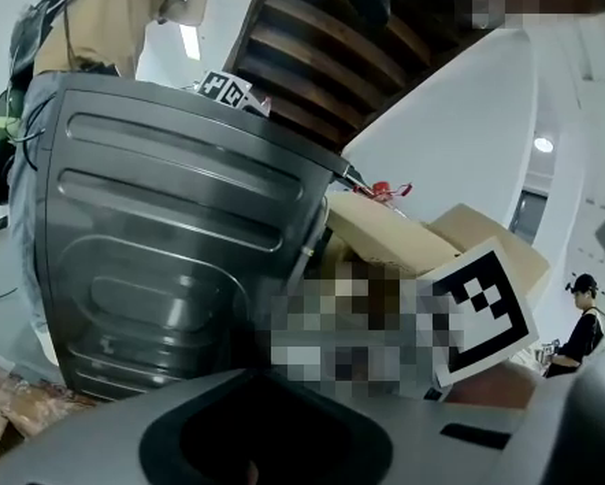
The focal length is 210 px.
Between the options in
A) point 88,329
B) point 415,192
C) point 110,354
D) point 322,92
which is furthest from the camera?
point 322,92

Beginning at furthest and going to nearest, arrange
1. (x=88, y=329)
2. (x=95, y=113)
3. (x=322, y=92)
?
1. (x=322, y=92)
2. (x=88, y=329)
3. (x=95, y=113)

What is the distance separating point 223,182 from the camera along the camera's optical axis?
308 millimetres

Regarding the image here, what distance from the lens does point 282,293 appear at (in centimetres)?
41.6

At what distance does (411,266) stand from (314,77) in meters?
1.898

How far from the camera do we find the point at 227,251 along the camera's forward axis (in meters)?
0.345

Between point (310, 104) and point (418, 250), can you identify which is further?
point (310, 104)

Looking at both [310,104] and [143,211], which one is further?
[310,104]

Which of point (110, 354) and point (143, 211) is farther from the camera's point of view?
point (110, 354)

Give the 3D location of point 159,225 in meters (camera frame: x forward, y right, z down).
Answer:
(0.288, -0.231, -0.033)

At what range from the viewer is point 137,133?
0.236 m

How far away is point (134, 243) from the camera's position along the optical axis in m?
0.279

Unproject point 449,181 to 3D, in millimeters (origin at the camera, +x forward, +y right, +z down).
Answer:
(1182, 919, -388)

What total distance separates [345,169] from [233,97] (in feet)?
0.834

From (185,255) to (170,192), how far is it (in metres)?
0.110

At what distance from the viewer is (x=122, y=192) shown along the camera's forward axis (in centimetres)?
25.1

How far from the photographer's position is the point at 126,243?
274mm

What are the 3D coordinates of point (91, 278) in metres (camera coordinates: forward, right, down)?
(0.260, -0.391, 0.059)

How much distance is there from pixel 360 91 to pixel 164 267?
1.985 m

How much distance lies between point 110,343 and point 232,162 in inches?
18.73

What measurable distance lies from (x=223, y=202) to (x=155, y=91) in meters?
0.207

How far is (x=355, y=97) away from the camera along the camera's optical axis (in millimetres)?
1673

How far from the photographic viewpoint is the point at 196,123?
10.46 inches
